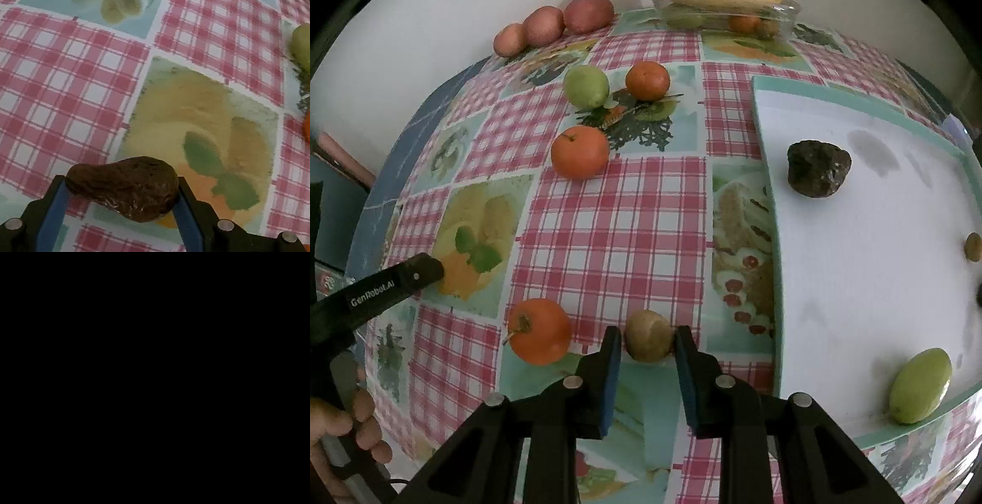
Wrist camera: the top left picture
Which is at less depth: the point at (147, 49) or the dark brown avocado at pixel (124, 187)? The dark brown avocado at pixel (124, 187)
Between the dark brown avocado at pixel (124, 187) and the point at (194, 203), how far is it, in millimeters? 33 mm
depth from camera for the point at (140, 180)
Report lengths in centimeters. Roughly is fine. 10 cm
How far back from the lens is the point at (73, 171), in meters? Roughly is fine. 0.11 m
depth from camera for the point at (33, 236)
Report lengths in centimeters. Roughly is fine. 6 cm
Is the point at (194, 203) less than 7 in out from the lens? Yes
